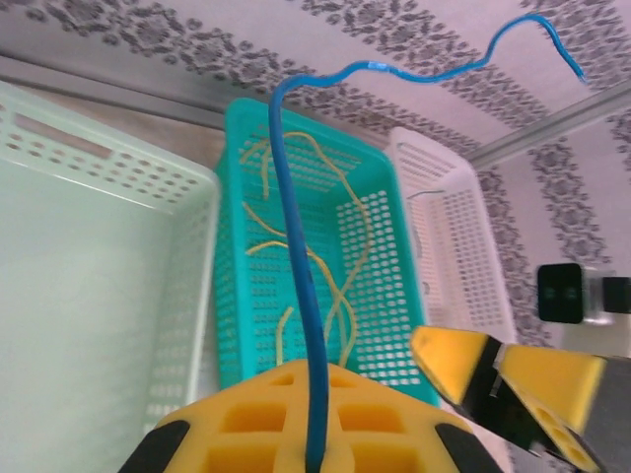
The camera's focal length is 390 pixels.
When the spot at pixel (400,329) and the spot at pixel (210,24) are compared by camera distance, the farther is the spot at pixel (400,329).
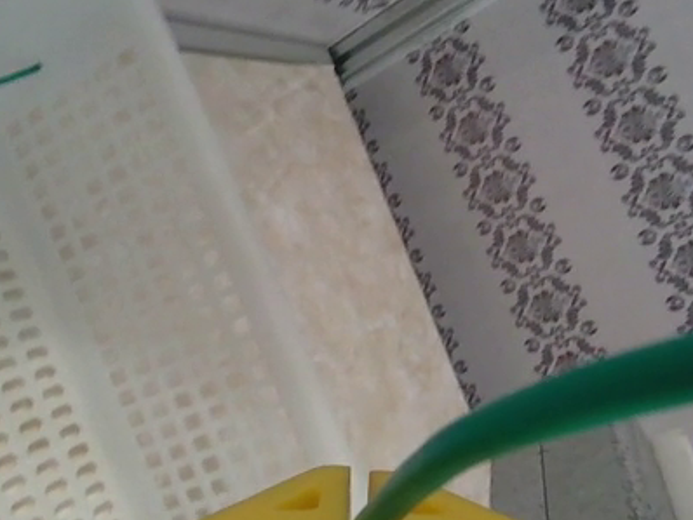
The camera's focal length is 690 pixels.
When the spot at pixel (164,63) and the spot at pixel (624,77) are compared by camera distance, the farther is the spot at pixel (624,77).
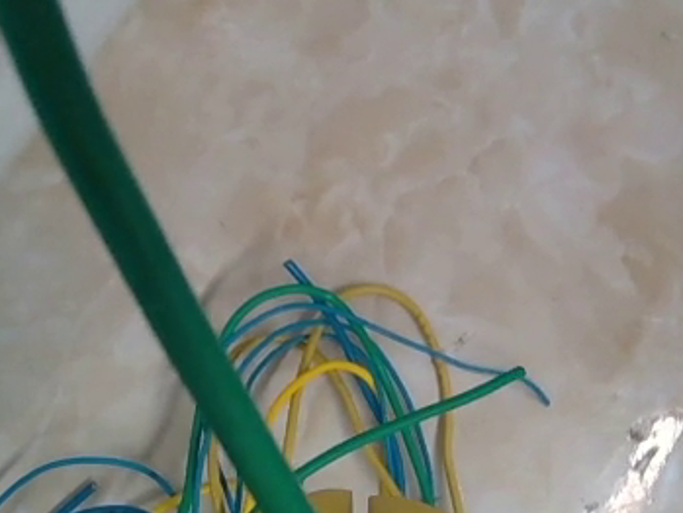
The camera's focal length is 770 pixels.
When the spot at pixel (167,306) and the spot at pixel (128,482) are compared by camera distance, the farther is the spot at pixel (128,482).
